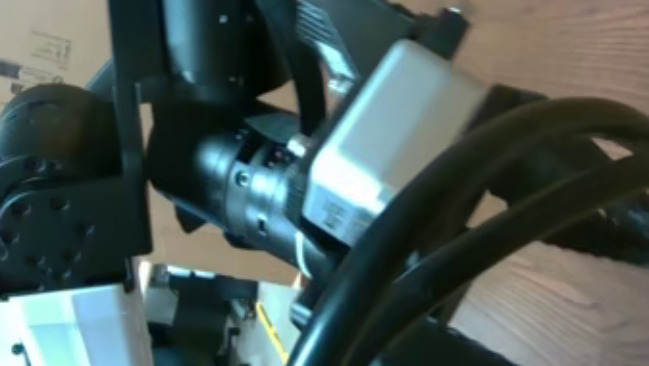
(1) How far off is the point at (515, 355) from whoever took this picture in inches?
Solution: approx. 27.9in
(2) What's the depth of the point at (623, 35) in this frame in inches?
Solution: approx. 26.7in
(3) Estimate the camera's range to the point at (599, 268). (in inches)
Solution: approx. 25.1in
